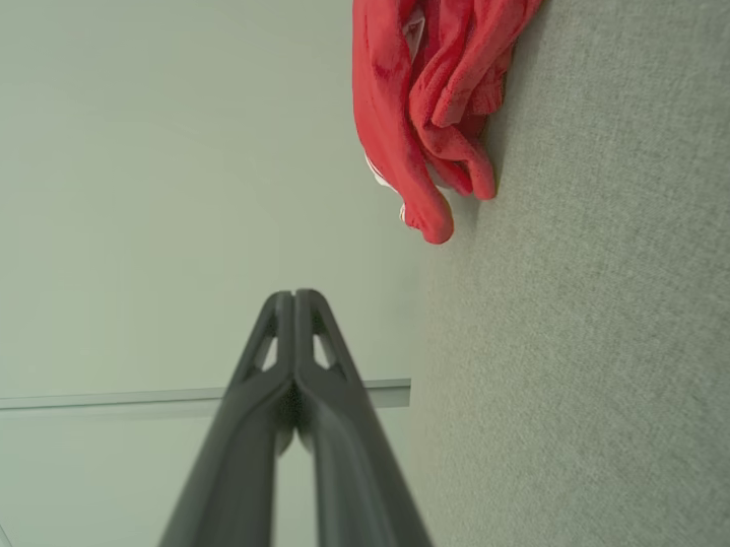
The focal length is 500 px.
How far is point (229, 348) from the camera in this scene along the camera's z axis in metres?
0.838

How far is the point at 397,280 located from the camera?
826mm

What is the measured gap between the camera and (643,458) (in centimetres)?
17.6

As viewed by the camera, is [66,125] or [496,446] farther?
[66,125]

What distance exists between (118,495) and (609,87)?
111.2cm

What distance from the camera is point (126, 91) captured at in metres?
0.607

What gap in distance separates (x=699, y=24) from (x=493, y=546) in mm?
256

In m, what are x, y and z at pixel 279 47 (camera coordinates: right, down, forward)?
(-0.107, -0.288, 0.622)

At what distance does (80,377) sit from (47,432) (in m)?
0.160

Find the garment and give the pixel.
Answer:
(443, 54)

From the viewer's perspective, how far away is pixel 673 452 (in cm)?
16.6

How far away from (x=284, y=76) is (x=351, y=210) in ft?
0.717

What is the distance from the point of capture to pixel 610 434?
0.189 metres

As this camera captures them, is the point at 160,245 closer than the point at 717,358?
No

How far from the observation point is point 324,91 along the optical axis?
0.664 m

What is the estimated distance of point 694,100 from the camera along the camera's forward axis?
14.7 cm

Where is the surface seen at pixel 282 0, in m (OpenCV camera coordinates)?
(-0.099, -0.333, 0.595)

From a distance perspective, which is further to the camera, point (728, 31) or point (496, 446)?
point (496, 446)
